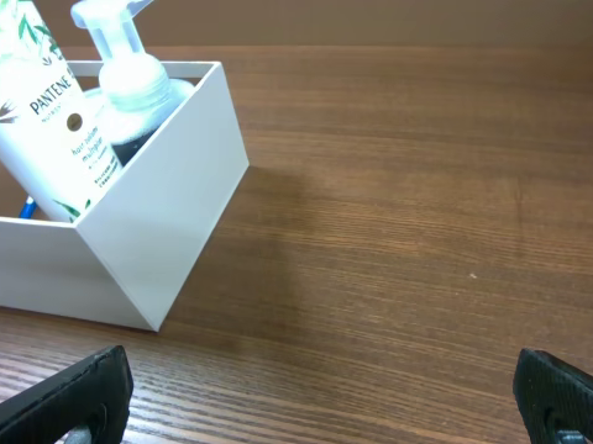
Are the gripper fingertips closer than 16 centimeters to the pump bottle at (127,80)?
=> nope
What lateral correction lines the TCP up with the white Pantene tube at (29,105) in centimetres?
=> 14.4 centimeters to the left
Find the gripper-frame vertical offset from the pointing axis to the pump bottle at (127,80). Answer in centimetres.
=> 4.7 centimeters up
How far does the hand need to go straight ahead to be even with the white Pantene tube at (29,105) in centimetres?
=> 12.0 centimeters
